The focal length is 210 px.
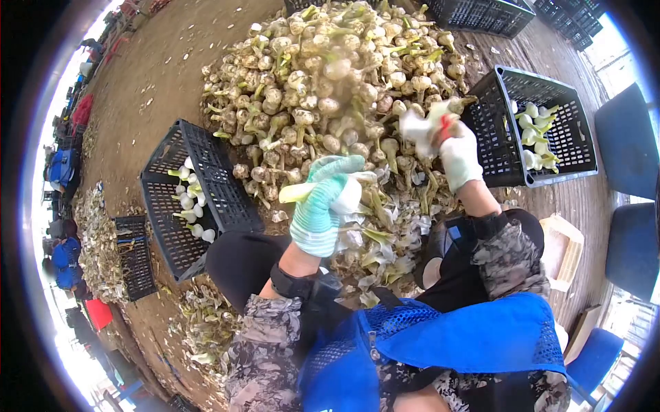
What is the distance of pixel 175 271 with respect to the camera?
45.8cm

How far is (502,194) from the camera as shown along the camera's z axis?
1.805 feet

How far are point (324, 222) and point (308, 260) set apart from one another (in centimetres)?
6.4

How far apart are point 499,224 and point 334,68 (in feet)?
1.641

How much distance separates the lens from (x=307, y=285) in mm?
259

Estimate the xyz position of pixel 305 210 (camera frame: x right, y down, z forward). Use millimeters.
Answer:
(-47, 0, 226)

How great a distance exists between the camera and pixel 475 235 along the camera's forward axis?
0.931 ft

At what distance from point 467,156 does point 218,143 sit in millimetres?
767

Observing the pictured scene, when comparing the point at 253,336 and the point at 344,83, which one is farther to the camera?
the point at 344,83

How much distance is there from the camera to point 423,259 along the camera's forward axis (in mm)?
649

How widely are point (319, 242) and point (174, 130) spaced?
60.6 cm

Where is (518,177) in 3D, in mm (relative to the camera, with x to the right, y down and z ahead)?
(375, -72, 353)

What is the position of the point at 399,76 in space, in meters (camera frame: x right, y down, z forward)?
(0.145, -0.386, 0.509)

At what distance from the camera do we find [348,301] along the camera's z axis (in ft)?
2.110

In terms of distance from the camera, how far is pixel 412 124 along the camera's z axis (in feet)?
1.059

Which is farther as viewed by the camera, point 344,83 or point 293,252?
point 344,83

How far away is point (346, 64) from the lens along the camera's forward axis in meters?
0.446

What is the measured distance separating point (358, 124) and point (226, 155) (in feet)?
1.566

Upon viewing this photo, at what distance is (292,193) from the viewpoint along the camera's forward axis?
8.97 inches

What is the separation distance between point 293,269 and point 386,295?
24.2 centimetres
